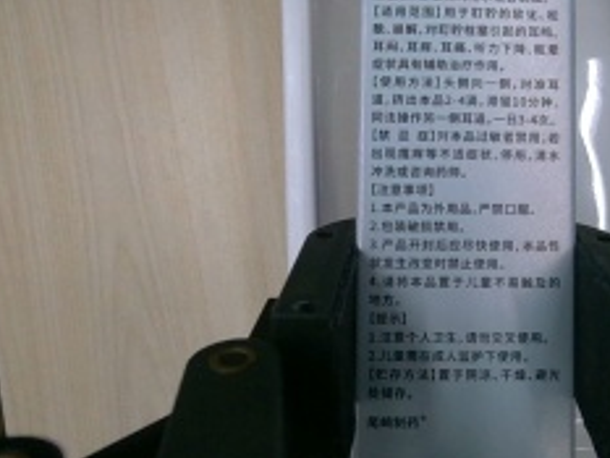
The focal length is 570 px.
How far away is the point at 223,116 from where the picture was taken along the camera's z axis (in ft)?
0.954

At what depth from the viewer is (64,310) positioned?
0.984 ft

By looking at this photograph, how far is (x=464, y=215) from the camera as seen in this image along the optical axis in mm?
75

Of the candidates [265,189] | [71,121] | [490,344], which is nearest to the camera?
[490,344]

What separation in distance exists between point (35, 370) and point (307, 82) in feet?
0.744

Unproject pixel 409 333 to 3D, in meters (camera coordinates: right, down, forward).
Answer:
(0.014, 0.014, 0.076)

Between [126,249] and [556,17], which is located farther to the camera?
[126,249]

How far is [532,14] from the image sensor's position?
0.244ft

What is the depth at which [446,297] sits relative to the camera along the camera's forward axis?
0.075 m

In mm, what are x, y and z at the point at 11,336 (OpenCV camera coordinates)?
(-140, 52, 304)

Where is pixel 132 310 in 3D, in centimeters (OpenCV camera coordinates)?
(-8.1, 3.9, 29.3)

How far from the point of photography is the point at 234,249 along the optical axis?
285 millimetres

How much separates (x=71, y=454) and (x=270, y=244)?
0.452ft

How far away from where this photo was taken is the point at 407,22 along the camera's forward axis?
0.077 metres

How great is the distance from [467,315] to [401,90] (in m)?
0.032

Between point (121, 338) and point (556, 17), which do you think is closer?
point (556, 17)

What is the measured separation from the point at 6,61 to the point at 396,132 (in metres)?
0.297

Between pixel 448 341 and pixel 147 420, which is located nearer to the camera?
pixel 448 341

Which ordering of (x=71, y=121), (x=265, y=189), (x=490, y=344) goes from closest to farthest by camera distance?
(x=490, y=344) < (x=265, y=189) < (x=71, y=121)

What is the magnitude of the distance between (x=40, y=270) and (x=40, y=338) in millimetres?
33

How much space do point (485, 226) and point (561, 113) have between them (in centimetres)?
1.9

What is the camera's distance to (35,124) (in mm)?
310

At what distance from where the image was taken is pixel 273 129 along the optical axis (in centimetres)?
28.5
